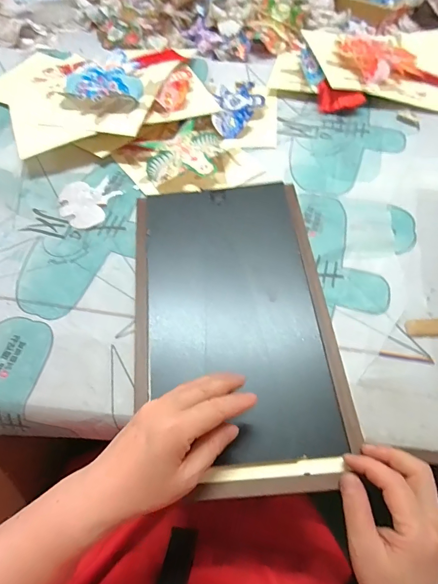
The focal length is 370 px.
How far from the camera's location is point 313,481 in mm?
301

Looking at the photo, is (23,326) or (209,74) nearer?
(23,326)

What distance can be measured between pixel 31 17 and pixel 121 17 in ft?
0.73

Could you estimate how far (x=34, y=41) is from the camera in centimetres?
82.4

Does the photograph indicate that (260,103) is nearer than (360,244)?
No

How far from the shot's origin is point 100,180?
562mm

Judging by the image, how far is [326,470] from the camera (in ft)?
1.00

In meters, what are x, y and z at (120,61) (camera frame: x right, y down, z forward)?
(-0.161, -0.370, 0.608)

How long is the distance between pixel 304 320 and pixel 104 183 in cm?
37.0

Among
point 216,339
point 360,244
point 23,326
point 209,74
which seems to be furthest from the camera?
point 209,74

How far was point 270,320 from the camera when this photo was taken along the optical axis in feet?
1.25

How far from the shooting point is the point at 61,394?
0.39m

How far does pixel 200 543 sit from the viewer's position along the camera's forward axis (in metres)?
0.40

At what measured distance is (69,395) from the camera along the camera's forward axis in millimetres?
385

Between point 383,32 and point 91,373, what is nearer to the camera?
point 91,373

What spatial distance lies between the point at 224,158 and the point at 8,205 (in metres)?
0.33

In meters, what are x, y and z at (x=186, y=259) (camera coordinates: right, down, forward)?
(-0.038, -0.036, 0.420)

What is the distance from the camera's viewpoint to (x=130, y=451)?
249mm

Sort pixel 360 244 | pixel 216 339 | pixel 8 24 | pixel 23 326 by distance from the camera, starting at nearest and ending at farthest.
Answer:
pixel 216 339 < pixel 23 326 < pixel 360 244 < pixel 8 24

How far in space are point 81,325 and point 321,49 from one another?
0.63m

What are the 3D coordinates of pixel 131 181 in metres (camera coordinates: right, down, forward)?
(-0.135, -0.167, 0.563)

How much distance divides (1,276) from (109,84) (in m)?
0.34
